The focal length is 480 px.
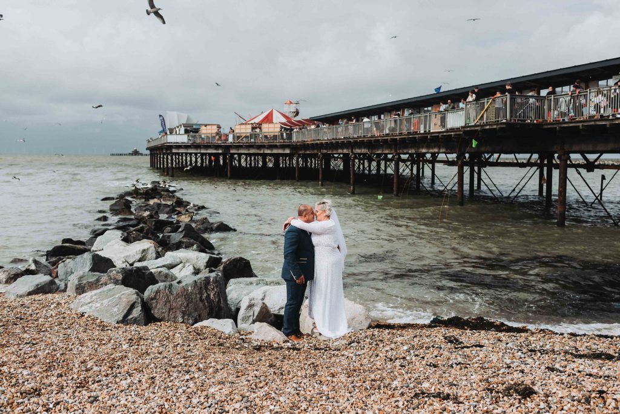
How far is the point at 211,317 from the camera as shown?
7.68 m

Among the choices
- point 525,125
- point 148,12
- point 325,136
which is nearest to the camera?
point 148,12

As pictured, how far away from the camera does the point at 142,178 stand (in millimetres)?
58688

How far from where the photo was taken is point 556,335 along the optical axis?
735cm

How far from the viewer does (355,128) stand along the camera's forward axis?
33.4m

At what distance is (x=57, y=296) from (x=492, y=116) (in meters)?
17.0

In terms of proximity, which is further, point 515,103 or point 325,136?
point 325,136

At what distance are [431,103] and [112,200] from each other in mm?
25889

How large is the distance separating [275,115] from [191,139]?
9.80 meters

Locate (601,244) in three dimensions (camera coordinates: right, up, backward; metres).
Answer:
(9.86, -1.27, -16.16)

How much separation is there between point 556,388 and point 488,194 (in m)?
34.0

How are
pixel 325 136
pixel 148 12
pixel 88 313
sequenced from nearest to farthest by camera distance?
pixel 88 313 → pixel 148 12 → pixel 325 136

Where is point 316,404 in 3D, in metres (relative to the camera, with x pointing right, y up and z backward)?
(0.07, -1.90, -4.61)

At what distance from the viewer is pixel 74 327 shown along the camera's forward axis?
22.1 ft

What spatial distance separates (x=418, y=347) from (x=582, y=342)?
8.36 feet

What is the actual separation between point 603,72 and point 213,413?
1036 inches

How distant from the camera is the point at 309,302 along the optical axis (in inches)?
272

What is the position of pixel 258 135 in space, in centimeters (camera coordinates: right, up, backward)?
(-541, 756, -5053)

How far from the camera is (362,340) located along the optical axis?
6586 millimetres

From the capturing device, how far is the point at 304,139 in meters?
44.2

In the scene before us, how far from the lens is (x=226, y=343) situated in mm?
6480

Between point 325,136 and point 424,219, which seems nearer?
point 424,219

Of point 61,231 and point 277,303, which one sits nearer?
point 277,303
